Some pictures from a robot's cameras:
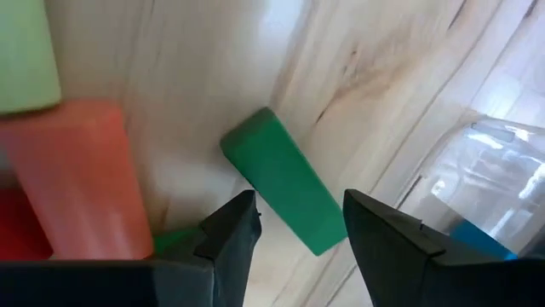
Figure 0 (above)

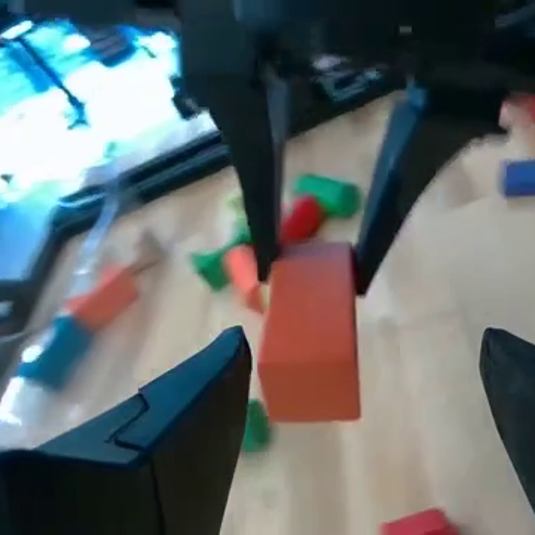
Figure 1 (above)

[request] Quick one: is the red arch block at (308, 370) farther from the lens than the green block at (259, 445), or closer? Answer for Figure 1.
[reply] closer
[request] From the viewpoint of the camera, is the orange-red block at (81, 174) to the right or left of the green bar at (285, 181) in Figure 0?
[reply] left
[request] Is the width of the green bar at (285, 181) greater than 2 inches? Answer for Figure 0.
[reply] no
